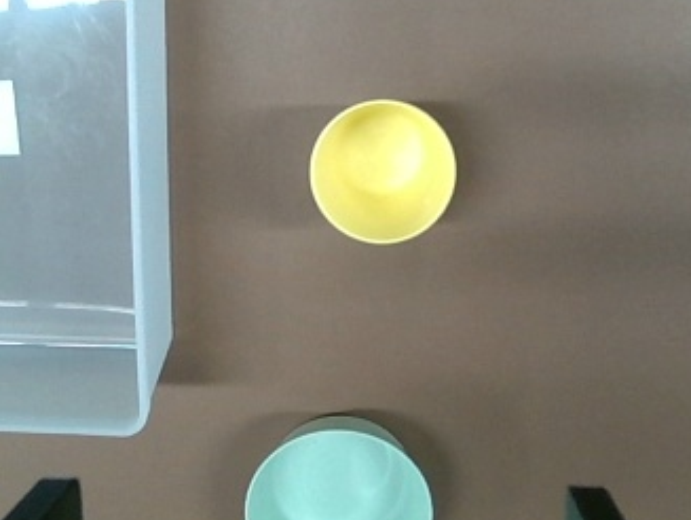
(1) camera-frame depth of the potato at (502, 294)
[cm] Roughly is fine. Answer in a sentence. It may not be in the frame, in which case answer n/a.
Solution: n/a
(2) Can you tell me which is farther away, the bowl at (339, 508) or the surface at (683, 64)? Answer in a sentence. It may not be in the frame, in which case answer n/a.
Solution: Of the bowl at (339, 508) and the surface at (683, 64), the more distant from the viewpoint is the bowl at (339, 508).
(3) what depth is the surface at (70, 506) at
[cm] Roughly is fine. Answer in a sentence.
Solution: The surface at (70, 506) sits 15 cm from the camera.
